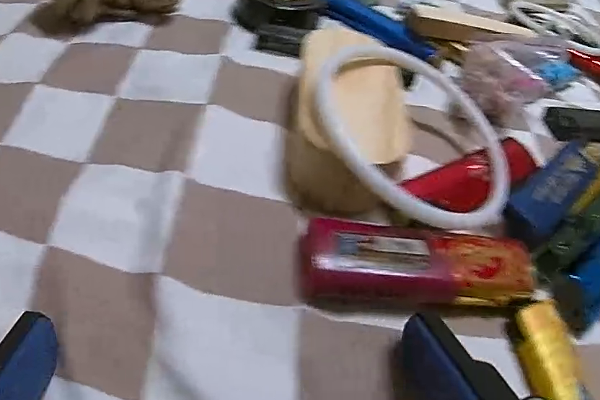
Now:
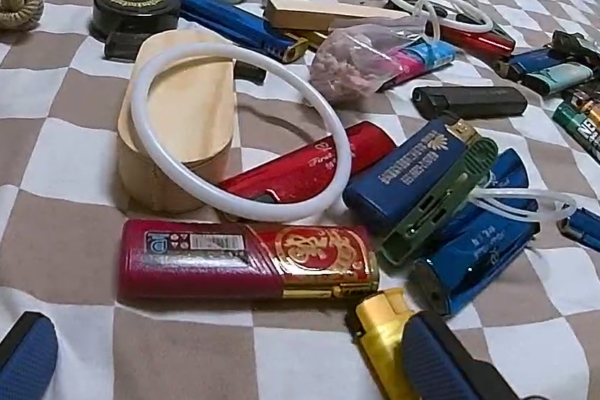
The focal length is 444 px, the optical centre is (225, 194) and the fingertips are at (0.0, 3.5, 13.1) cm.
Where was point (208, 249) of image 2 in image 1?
[393, 252]
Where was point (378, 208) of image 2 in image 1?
[533, 224]
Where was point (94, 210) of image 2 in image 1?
[268, 205]
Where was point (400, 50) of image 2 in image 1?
[535, 69]
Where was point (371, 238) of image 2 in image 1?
[528, 252]
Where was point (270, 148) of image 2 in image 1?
[427, 155]
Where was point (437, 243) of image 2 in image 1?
[580, 261]
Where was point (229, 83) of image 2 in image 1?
[397, 88]
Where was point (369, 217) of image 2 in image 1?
[525, 231]
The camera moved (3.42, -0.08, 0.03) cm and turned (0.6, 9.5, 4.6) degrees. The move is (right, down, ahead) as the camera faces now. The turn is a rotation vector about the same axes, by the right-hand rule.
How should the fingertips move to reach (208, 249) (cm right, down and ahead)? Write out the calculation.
In image 1: (393, 252)
Lens distortion: too large to triangulate
Depth ≈ 12.8 cm
Right of the camera = (x - centre x) × depth / focal length = (208 - 225) × 12.8 / 444 = -0.5 cm
Down from the camera = (y - centre y) × depth / focal length = (249 - 194) × 12.8 / 444 = 1.6 cm
From the fingertips = (right, down, depth) - fingertips = (-0.5, 1.6, 12.8) - (0.0, 3.5, 13.1) = (-0.5, -1.9, -0.3) cm
Is that point where the fingertips would close? no
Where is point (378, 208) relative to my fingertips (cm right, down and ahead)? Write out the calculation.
In image 1: (533, 224)
Lens distortion: too large to triangulate
Depth ≈ 14.2 cm
Right of the camera ≈ 5.1 cm
Down from the camera ≈ 0.5 cm
From the fingertips = (right, down, depth) - fingertips = (5.1, 0.5, 14.2) - (0.0, 3.5, 13.1) = (5.1, -3.0, 1.1) cm
Is that point where the fingertips would close? no
